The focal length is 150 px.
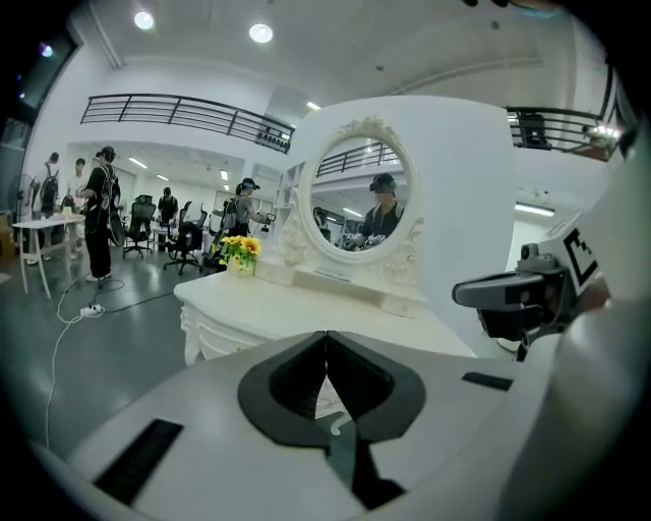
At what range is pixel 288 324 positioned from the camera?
378 millimetres

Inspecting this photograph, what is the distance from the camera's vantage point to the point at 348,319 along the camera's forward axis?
18.35 inches

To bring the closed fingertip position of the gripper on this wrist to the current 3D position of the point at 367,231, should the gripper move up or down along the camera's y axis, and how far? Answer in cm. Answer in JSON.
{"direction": "up", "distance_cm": 17.6}

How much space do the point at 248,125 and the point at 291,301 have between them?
4448 mm

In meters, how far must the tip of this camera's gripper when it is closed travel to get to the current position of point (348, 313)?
0.420

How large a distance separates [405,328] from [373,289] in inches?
7.12

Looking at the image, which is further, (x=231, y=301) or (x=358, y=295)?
(x=358, y=295)

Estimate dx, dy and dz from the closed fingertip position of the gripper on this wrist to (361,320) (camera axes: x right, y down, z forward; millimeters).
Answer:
(113, 151, 366)

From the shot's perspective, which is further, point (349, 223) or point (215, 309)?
point (349, 223)

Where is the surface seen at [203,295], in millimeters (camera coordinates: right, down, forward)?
(-365, 114, 387)

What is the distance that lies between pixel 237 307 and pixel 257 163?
3876 millimetres

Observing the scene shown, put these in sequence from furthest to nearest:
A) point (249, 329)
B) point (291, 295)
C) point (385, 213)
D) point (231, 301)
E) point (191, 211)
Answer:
point (191, 211) → point (385, 213) → point (291, 295) → point (231, 301) → point (249, 329)

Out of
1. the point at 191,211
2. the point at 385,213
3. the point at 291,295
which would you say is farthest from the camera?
the point at 191,211

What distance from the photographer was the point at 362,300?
607 millimetres

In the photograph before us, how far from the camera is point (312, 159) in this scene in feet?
2.103

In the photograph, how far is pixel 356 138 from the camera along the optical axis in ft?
2.043

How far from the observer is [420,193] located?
59.0 cm

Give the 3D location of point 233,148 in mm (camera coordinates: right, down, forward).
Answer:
(-2078, -2507, 2747)

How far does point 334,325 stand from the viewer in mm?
418

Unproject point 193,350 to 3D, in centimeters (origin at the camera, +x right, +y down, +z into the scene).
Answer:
(-47.8, 33.9, 40.7)

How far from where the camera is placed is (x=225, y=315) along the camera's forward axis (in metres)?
0.338

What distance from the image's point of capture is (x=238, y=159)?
292.4cm

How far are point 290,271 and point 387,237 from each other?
1.456ft

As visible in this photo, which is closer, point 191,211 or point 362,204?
point 362,204

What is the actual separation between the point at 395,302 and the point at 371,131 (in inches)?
30.19

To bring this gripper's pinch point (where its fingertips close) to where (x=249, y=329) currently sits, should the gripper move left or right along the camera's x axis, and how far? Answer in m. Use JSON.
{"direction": "left", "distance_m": 0.189}

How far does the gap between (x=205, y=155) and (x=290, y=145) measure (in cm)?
210.6
